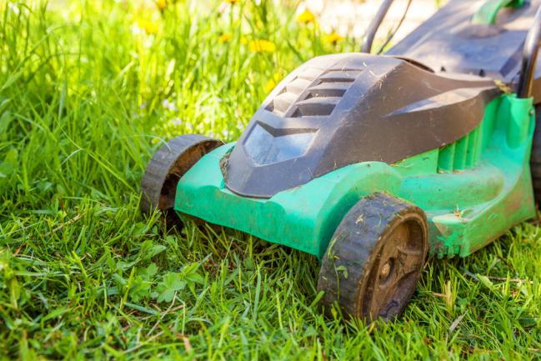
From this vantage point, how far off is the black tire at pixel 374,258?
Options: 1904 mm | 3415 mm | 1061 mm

1061 mm

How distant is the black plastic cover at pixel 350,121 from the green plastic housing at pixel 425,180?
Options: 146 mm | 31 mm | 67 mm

146 mm

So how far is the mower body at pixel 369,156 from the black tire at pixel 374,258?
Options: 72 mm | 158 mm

158 mm

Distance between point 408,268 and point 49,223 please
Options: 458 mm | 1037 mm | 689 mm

458 mm

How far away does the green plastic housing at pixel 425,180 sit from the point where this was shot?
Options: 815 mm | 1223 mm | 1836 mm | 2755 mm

1223 mm

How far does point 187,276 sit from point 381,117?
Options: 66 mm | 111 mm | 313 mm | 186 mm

313 mm

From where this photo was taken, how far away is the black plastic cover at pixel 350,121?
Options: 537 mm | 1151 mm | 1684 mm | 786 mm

1151 mm

